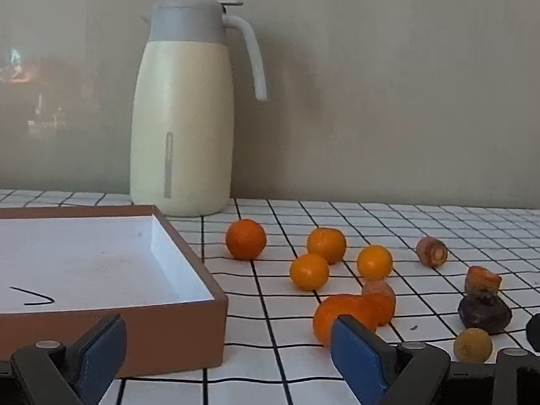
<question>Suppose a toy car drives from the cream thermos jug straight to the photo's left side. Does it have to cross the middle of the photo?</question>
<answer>No</answer>
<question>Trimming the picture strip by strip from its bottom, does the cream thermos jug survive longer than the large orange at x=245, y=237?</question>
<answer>Yes</answer>
